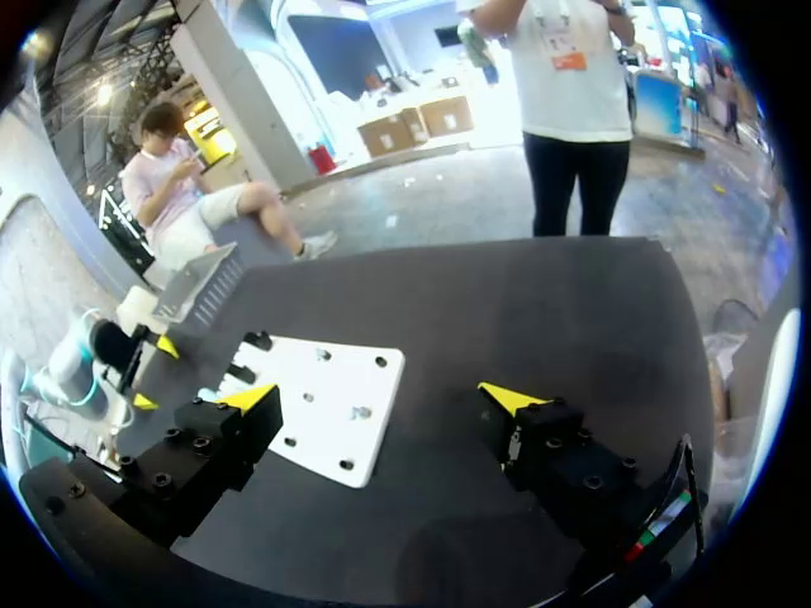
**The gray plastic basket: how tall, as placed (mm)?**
82

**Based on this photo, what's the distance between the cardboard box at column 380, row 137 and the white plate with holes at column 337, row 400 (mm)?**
3123

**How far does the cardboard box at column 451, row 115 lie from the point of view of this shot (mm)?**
2456

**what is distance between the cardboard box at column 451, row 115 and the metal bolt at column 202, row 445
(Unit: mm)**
3252

